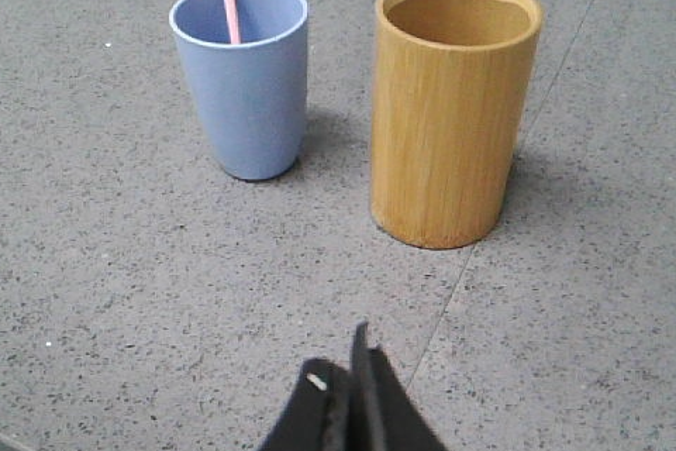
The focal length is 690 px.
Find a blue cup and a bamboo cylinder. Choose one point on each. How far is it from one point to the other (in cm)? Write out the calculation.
Blue cup: at (248, 86), depth: about 38.4 cm
Bamboo cylinder: at (455, 31), depth: about 38.4 cm
Difference across the image: about 11.8 cm
Depth difference = 38.4 - 38.4 = 0.0 cm
Distance = sqrt(difference across the image^2 + depth difference^2) = sqrt(11.8^2 + 0.0^2) = 11.8 cm
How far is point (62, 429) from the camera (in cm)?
32.3
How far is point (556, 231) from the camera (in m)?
0.413
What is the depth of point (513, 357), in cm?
34.8
